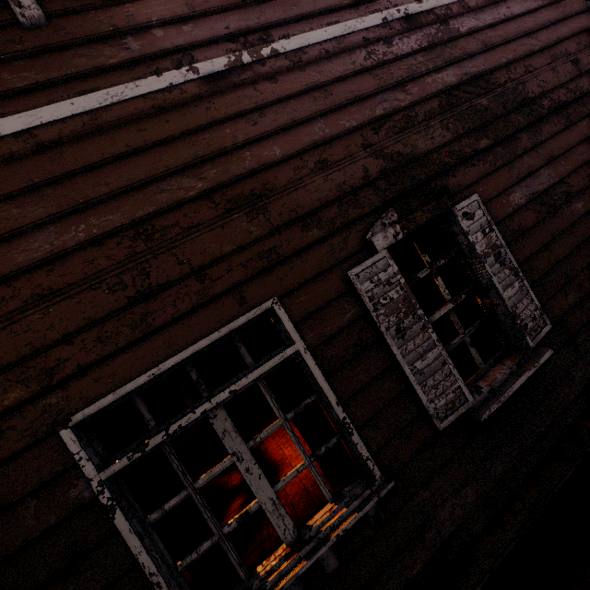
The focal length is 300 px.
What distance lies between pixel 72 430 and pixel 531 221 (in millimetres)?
3925

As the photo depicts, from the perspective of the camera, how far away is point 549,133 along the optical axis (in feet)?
9.97

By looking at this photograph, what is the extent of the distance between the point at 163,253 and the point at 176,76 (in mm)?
1261

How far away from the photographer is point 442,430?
89.1 inches

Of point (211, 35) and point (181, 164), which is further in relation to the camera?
point (211, 35)

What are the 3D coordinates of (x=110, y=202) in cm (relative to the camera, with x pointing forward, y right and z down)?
(184, -115, -58)

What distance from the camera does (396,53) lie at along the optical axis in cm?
262

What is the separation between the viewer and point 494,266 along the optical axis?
2521 millimetres

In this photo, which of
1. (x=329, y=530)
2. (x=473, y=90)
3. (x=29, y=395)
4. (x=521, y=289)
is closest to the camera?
(x=29, y=395)

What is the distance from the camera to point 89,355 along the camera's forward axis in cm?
169

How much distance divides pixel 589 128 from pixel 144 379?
4.96 m

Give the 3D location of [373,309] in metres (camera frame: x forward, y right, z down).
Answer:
(2.17, 0.58, 0.11)

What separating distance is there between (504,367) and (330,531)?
187 cm

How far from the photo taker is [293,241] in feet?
6.97

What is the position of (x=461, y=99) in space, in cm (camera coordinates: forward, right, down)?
(278, 157, -185)

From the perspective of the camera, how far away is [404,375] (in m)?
2.22

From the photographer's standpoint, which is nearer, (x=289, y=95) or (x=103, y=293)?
(x=103, y=293)

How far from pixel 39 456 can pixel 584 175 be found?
16.8 feet

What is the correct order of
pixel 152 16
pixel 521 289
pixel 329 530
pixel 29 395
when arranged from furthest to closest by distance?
pixel 521 289 → pixel 152 16 → pixel 329 530 → pixel 29 395

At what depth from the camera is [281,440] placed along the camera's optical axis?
5.56 m

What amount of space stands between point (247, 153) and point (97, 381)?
1.76m

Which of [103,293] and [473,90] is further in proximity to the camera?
[473,90]

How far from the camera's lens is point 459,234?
2510mm
